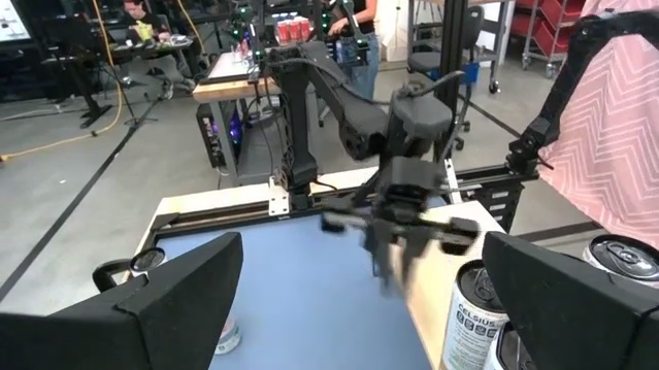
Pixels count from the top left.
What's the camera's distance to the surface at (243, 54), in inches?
Approximately 88.4 in.
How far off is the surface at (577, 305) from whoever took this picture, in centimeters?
Approximately 7.0 cm.
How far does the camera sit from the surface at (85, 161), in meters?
Approximately 2.983 m.
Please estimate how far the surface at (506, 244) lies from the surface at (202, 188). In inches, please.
Approximately 100.0 in.
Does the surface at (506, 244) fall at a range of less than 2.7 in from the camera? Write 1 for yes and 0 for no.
0
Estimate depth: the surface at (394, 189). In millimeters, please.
Approximately 390 mm.
